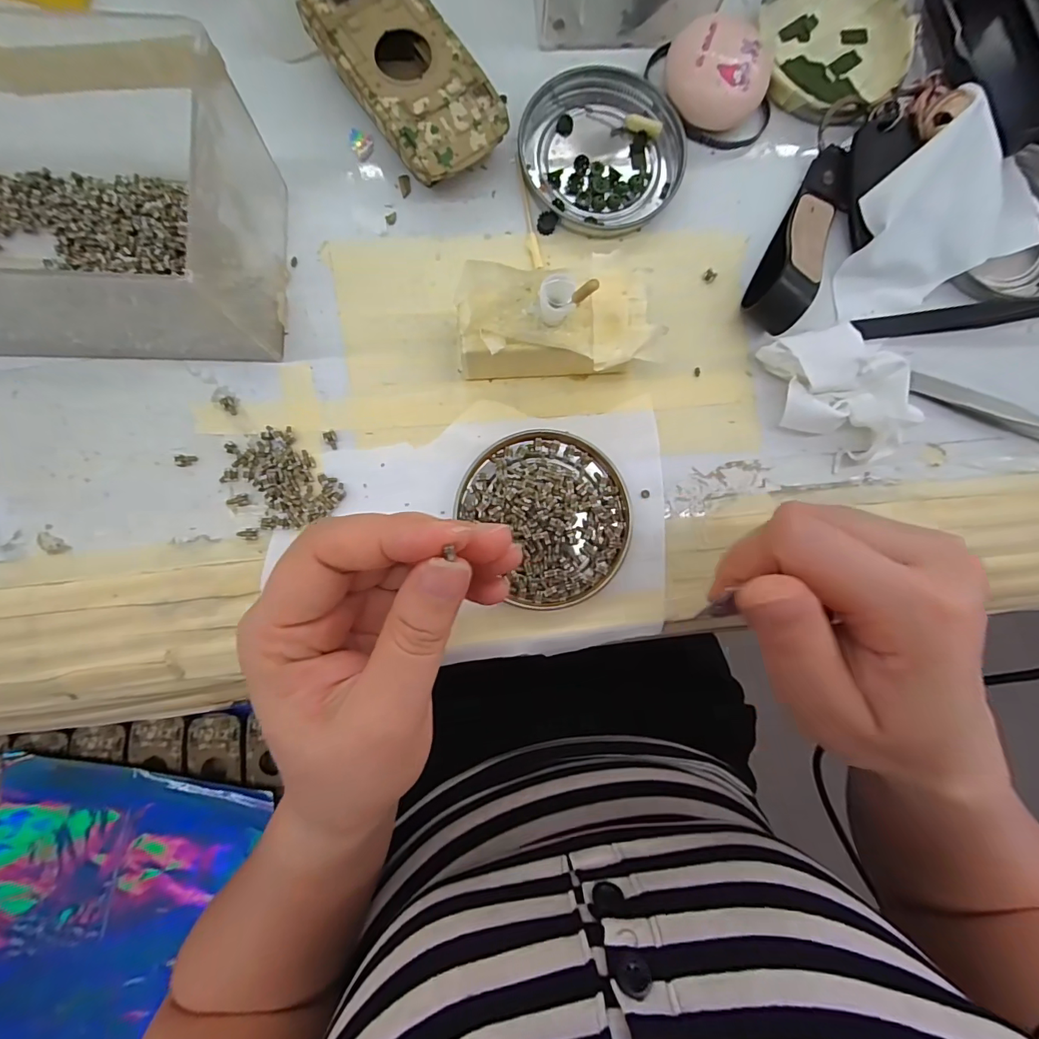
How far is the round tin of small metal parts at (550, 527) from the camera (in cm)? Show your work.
Endpoints: (542, 429), (542, 610)
Real size ≈ 8.3 cm
Size in the image = 610 − 429 = 181 px
Focal length ≈ 470 px
Depth = focal length × real size / size in the image = 470 × 8.3 / 181 = 21.6 cm
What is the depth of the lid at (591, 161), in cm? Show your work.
Endpoints: (601, 65), (601, 238)
Real size ≈ 8.4 cm
Size in the image = 238 − 65 = 173 px
Depth = focal length × real size / size in the image = 470 × 8.4 / 173 = 22.8 cm
